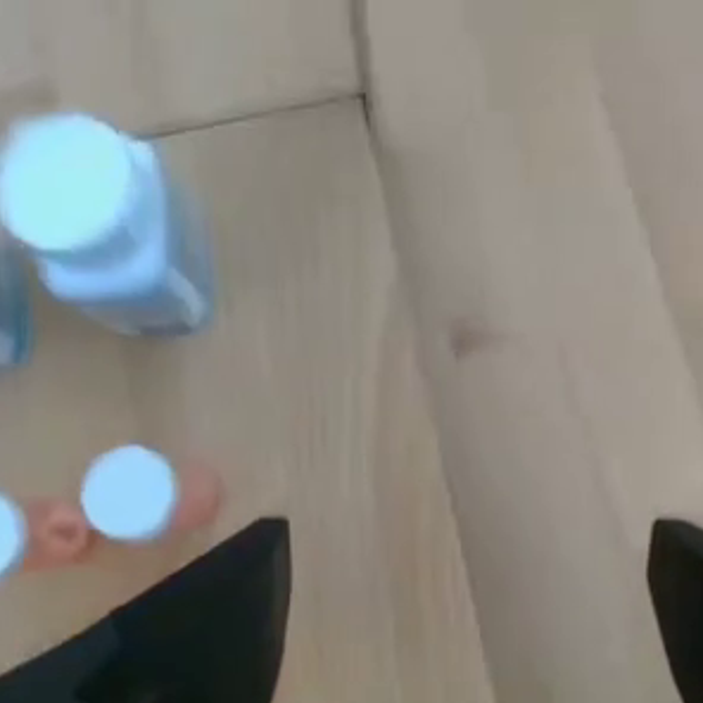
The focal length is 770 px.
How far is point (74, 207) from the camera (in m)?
0.207
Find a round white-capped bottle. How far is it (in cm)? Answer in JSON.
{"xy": [89, 203], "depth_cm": 20.7}
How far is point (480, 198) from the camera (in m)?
0.340
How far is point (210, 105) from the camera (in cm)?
34.6
